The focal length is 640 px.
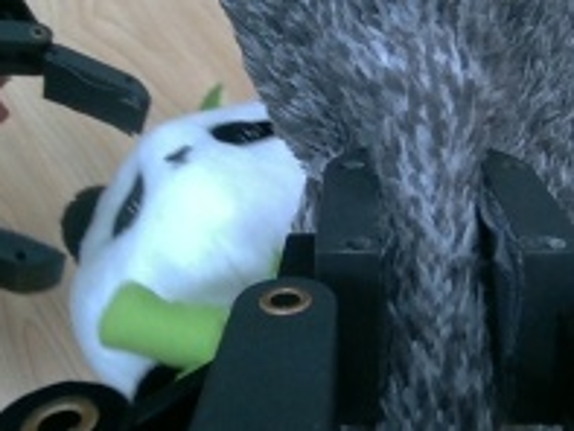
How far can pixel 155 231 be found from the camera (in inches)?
8.20

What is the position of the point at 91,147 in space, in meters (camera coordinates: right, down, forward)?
(-0.110, -0.040, 0.378)

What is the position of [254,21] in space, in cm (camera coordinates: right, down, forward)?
(-0.5, -3.5, 11.3)

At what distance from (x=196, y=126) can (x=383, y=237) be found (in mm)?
167

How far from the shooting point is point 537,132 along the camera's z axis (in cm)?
12.4

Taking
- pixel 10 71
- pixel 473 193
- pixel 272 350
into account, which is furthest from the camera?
pixel 10 71

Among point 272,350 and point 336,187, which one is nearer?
point 272,350

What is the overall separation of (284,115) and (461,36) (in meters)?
0.038

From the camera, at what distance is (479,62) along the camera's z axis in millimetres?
91

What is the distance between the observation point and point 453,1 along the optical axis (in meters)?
0.092

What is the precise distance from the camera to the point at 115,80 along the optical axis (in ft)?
0.799

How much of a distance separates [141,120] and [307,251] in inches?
6.94

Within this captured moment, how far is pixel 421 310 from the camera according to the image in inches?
3.19

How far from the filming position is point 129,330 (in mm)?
178

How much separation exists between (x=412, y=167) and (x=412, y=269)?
14mm

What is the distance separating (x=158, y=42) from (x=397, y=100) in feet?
1.110

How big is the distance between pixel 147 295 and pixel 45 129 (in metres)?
0.247

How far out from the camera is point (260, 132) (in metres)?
0.231

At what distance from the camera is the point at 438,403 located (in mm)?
79

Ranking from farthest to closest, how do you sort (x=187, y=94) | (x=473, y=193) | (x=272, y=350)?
(x=187, y=94), (x=473, y=193), (x=272, y=350)

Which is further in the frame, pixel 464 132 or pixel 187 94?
pixel 187 94

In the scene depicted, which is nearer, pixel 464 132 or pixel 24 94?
pixel 464 132

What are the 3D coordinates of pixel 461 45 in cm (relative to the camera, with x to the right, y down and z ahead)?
(2.6, -2.5, 9.0)
